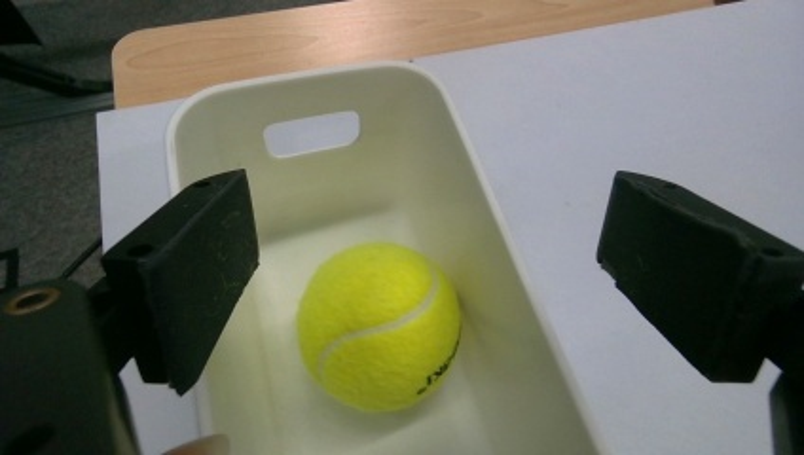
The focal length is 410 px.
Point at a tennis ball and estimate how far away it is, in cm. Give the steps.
Location: (378, 317)
Edge pixels: (343, 400), (413, 251)
Span in the image = √((413 - 343)² + (400 - 251)²) = 165 px
Real span ≈ 6.3 cm
Depth = focal length · real span / span in the image = 410 · 6.3 / 165 = 15.7 cm
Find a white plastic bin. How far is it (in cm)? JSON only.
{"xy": [391, 184], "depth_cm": 21.2}
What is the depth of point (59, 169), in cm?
99.0
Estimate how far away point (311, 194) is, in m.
0.205
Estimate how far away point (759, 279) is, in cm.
6.2
